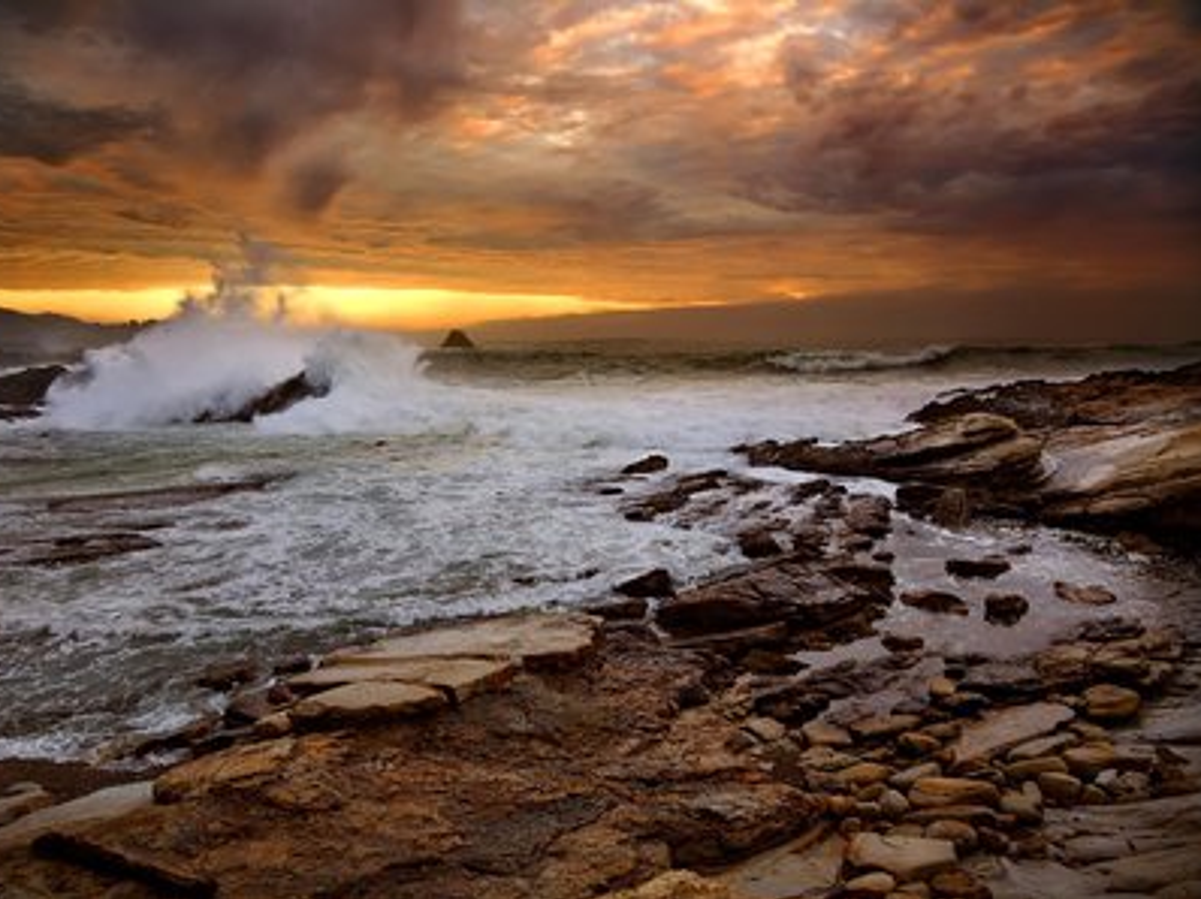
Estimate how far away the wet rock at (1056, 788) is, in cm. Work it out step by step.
Opposite edges: (1036, 784), (1082, 784)
True size ≈ 24.0 cm
Apparent size = 1082 - 1036 = 46 px
Focal length ≈ 820 px
Distance from the camera = focal length · true size / apparent size = 820 · 24.0 / 46 = 427.8 cm
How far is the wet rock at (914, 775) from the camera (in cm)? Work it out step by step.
Opposite edges: (891, 783), (939, 765)
True size ≈ 29.4 cm
Apparent size = √((939 - 891)² + (783 - 765)²) = 51 px
Distance from the camera = focal length · true size / apparent size = 820 · 29.4 / 51 = 472.7 cm
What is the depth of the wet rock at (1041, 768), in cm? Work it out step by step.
Opposite edges: (1006, 774), (1066, 763)
True size ≈ 33.7 cm
Apparent size = √((1066 - 1006)² + (774 - 763)²) = 61 px
Distance from the camera = focal length · true size / apparent size = 820 · 33.7 / 61 = 453.0 cm
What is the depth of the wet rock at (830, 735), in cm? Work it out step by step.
Opposite edges: (802, 731), (851, 736)
True size ≈ 31.8 cm
Apparent size = √((851 - 802)² + (736 - 731)²) = 49 px
Distance from the camera = focal length · true size / apparent size = 820 · 31.8 / 49 = 532.2 cm
